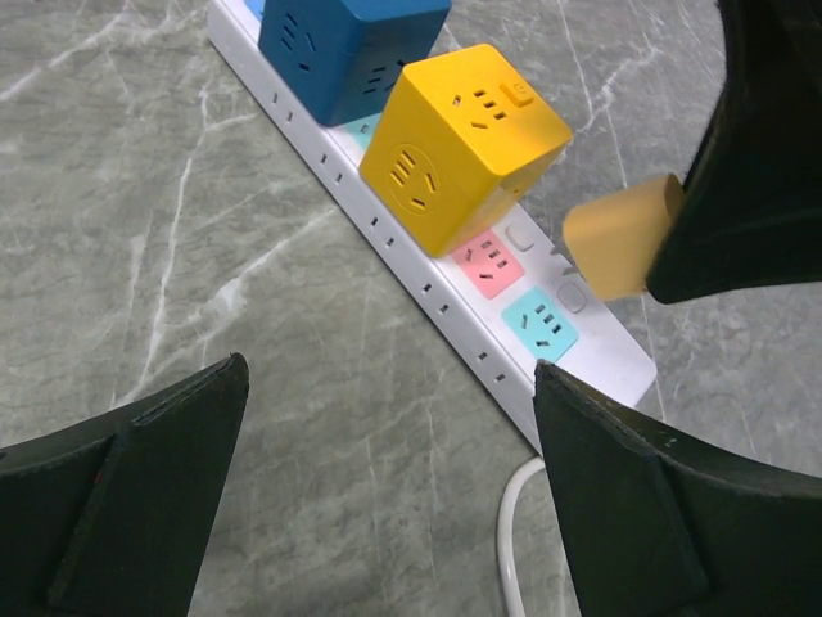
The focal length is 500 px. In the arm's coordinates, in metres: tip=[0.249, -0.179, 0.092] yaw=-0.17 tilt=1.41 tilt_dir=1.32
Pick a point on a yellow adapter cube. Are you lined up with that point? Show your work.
Yellow adapter cube: at (466, 135)
Spot straight below the gripper: (316, 436)
Offset right in the image ~ 0.021 m
Offset up in the image ~ 0.093 m
Image right, in the arm's axes = (cos(yaw), sin(yaw)) = (cos(-0.17), sin(-0.17)) = (0.986, -0.169)
Image up, in the arm's axes = (-sin(yaw), cos(yaw)) = (0.169, 0.986)
Move = offset right * image right + offset up * image up = 0.021 * (0.986, -0.169) + 0.093 * (0.169, 0.986) = (0.036, 0.088) m
New position = tip + move = (0.249, -0.179) + (0.036, 0.088) = (0.285, -0.091) m
Length of the move = sqrt(0.036**2 + 0.088**2) = 0.095 m
Lined up (within 0.02 m)? 0.095 >= 0.02, so no
